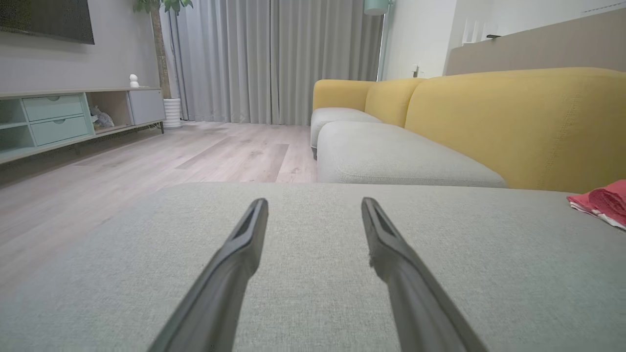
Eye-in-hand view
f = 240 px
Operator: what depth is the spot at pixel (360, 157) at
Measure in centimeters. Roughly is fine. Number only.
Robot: 78
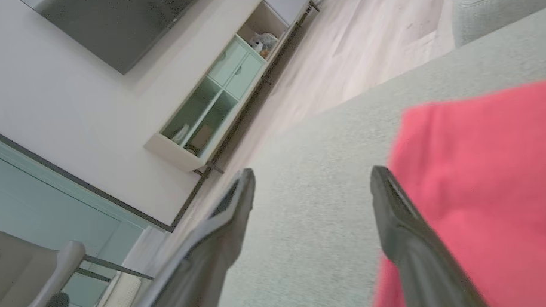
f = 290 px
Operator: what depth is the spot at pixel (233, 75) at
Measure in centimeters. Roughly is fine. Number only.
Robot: 222
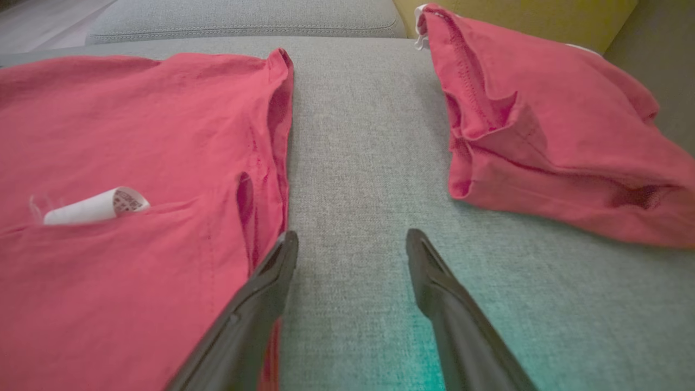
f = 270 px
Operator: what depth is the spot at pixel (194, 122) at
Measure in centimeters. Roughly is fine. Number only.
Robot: 15
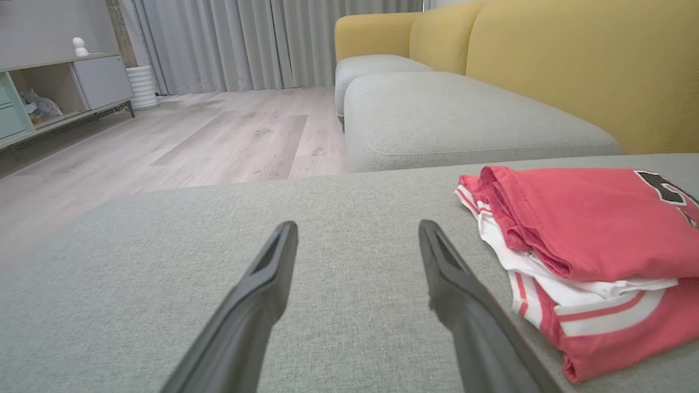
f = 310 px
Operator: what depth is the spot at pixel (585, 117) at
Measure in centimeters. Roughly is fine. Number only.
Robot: 75
